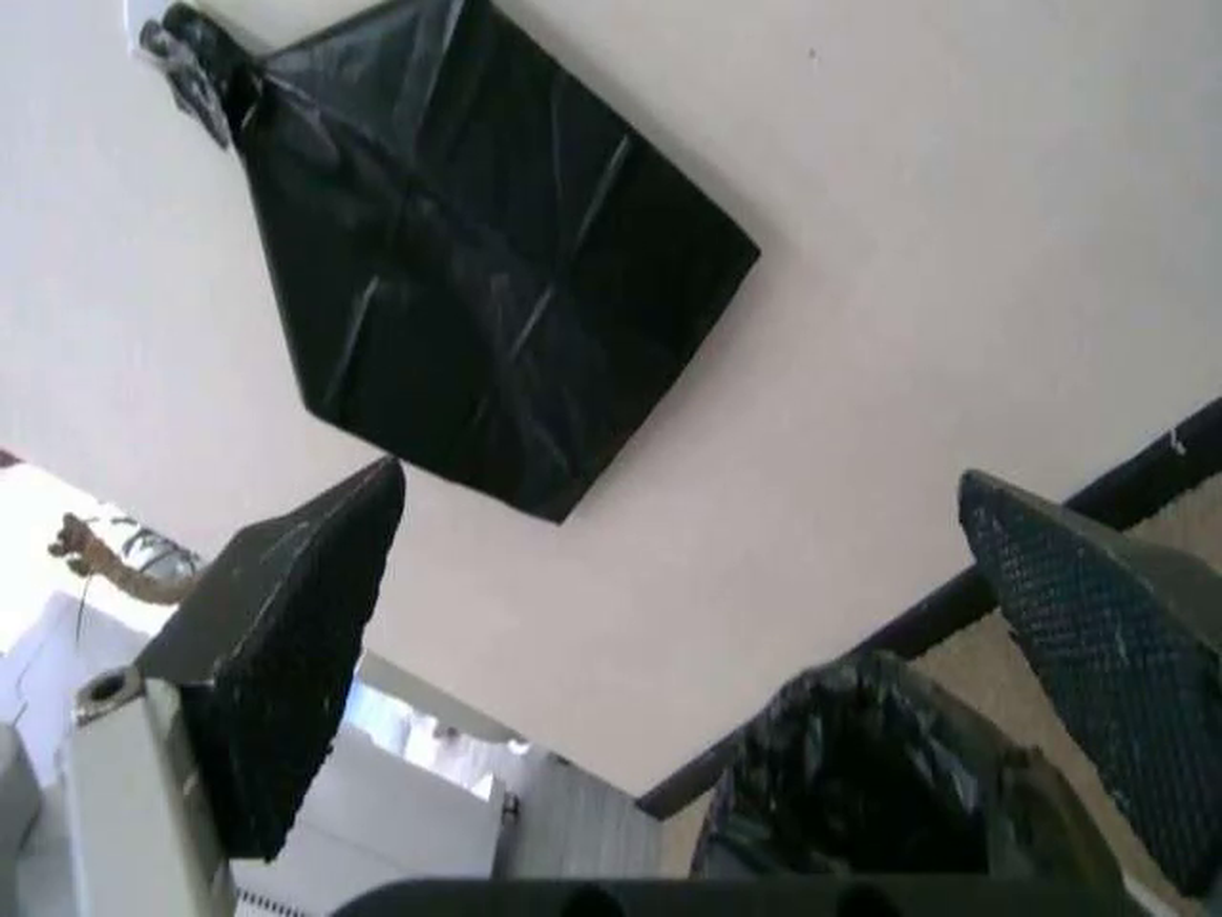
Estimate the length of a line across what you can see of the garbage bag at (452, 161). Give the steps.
True size ~ 27.8 cm
Opposite edges: (290, 346), (547, 53)
Size in the image = sqrt((547 - 290)**2 + (346 - 53)**2) = 390 px
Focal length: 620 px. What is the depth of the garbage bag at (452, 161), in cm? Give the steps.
Depth = focal length * true size / size in the image = 620 * 27.8 / 390 = 44.2 cm
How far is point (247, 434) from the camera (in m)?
0.662
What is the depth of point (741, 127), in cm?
41.7
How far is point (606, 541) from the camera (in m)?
0.677
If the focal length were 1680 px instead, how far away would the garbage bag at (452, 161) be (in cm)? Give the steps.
Depth = focal length * true size / size in the image = 1680 * 27.8 / 390 = 119.8 cm
